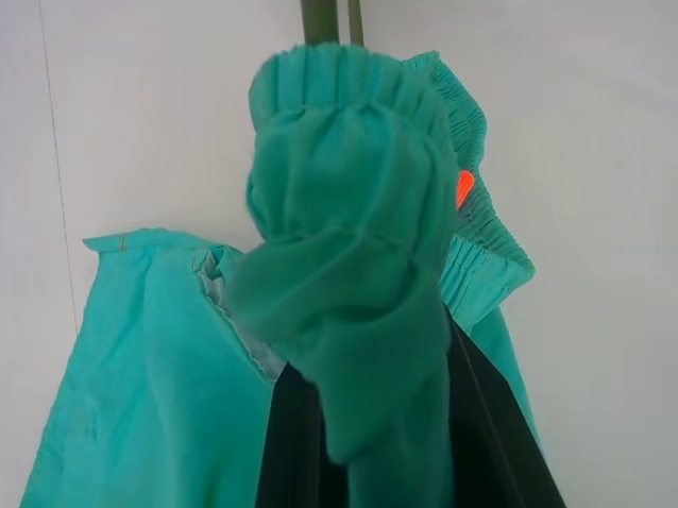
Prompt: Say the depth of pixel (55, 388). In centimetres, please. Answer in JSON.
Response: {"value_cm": 26.0}

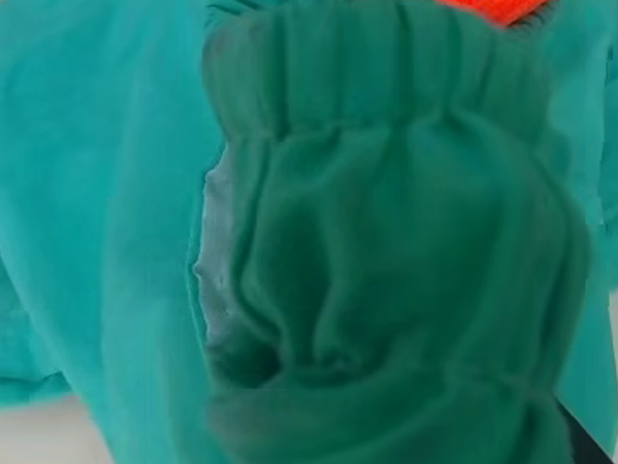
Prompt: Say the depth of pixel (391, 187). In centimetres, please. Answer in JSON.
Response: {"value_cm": 6.1}

